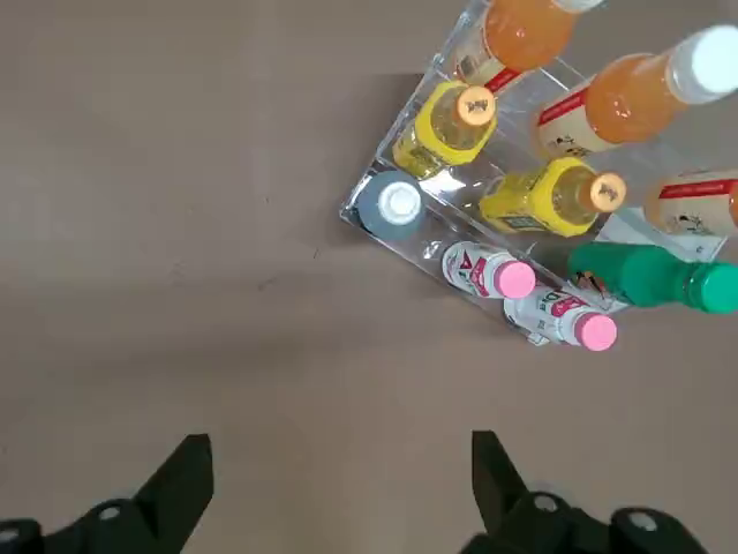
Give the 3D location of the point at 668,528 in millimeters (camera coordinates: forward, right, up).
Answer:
(87, 58, -49)

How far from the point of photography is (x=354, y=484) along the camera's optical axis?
674 mm

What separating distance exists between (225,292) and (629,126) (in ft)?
1.678

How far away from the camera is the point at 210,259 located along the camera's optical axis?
2.029 ft

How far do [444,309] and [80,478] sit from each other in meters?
0.582

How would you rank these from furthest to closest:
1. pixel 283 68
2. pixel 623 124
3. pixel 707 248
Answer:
pixel 283 68
pixel 707 248
pixel 623 124

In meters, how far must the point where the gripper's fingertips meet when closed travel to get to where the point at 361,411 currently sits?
0.525

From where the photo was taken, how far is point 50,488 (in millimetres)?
639

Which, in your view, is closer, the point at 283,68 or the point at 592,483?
the point at 283,68

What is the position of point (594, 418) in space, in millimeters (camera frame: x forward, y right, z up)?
(692, 349, -218)

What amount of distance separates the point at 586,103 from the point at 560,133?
0.157 feet

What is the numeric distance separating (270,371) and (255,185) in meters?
0.263

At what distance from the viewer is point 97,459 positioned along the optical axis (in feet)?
2.097

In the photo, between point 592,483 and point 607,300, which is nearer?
point 607,300

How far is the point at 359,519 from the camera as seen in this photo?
68.2 cm

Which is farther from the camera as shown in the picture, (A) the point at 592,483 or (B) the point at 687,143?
(A) the point at 592,483

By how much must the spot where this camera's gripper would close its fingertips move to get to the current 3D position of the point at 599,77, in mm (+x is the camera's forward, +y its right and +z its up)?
(180, 182, 207)

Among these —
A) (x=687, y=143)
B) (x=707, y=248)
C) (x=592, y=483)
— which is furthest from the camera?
(x=592, y=483)

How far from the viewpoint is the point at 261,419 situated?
650 millimetres

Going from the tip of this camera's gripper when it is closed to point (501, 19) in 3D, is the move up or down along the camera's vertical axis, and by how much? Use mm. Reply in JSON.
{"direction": "up", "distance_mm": 238}

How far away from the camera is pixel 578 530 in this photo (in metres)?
0.091

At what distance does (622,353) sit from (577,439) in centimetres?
15.0

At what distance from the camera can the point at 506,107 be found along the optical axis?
1.449ft

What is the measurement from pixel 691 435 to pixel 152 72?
96.3 centimetres

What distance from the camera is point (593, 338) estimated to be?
1.538ft

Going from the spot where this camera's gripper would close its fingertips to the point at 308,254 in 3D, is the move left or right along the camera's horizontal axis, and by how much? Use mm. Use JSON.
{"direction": "left", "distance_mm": 78}

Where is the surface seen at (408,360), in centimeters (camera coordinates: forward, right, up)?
(65.8, 5.6, -12.0)
